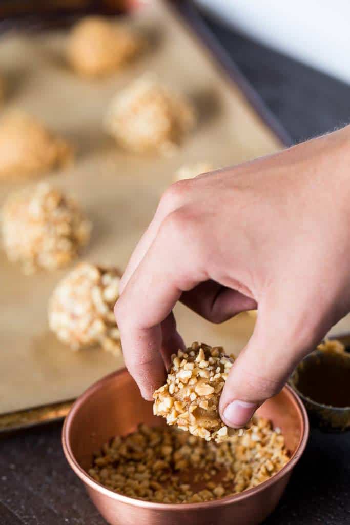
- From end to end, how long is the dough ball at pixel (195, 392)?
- approximately 3.3 cm
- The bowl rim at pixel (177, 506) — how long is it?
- approximately 8.4 cm
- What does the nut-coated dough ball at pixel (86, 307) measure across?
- approximately 3.9 cm
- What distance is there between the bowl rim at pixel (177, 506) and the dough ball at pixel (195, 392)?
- approximately 4.1 cm
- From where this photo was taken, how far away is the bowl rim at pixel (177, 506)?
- approximately 38.2 cm
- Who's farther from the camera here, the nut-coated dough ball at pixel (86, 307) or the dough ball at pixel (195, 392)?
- the nut-coated dough ball
